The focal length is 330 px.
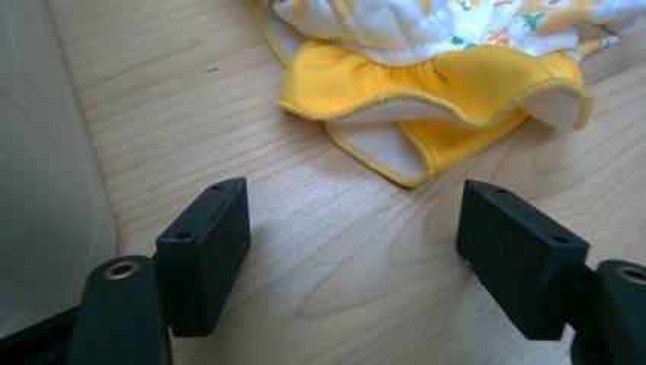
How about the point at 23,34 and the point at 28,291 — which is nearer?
the point at 28,291

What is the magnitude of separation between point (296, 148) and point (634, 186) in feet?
0.402

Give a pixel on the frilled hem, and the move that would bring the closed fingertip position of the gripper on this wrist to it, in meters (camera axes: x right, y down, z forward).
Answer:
(425, 95), offset (0.021, -0.034, -0.014)

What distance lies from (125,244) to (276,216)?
0.160 feet

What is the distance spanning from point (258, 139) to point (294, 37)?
0.186 ft

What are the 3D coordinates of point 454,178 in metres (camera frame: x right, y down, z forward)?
(0.047, -0.002, 0.118)

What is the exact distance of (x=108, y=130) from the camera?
127 mm

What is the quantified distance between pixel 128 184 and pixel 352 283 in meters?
0.084

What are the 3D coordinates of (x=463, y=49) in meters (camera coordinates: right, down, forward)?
(0.047, -0.045, 0.110)

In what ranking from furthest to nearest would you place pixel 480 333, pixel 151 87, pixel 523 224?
pixel 151 87 > pixel 480 333 > pixel 523 224

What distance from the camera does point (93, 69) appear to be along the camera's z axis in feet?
0.470

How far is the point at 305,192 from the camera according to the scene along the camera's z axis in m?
0.115

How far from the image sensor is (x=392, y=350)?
0.302 ft

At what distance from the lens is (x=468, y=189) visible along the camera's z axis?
0.087m

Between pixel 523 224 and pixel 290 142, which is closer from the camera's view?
pixel 523 224

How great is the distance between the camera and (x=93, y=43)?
151 mm

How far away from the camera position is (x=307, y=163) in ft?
0.396

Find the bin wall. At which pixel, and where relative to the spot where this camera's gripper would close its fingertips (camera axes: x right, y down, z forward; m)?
(46, 166), offset (-0.074, -0.011, -0.037)

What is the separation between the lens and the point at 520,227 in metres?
0.069
